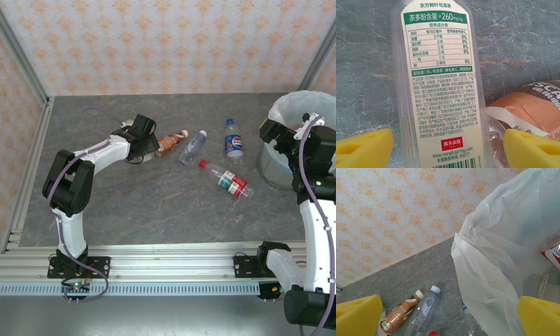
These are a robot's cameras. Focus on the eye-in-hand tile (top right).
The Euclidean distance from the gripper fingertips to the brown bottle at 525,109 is 2.6 in.
